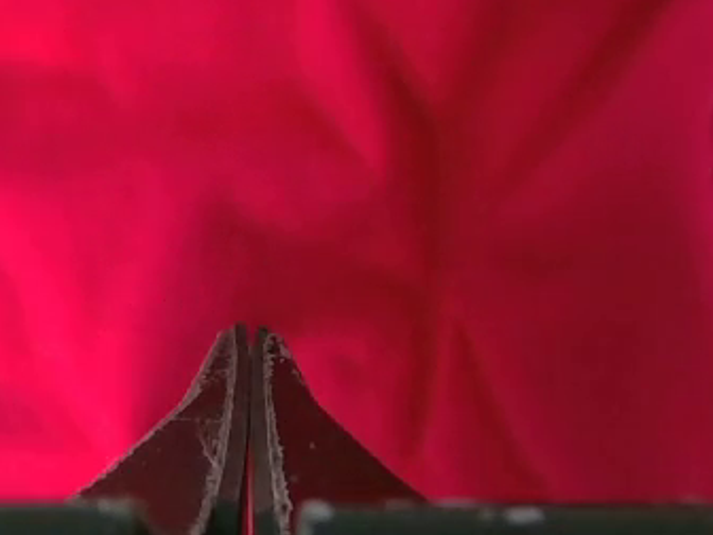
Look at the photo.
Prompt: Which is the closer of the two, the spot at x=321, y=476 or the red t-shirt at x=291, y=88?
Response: The spot at x=321, y=476.

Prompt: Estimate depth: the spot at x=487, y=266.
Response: 14.6 cm.

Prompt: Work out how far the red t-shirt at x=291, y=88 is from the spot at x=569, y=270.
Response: 5.6 cm.

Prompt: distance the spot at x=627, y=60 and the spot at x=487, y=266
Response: 4.0 cm.

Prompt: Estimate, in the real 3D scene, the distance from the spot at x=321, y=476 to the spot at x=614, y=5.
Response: 8.9 cm.

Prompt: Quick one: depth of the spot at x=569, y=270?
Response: 14.2 cm.

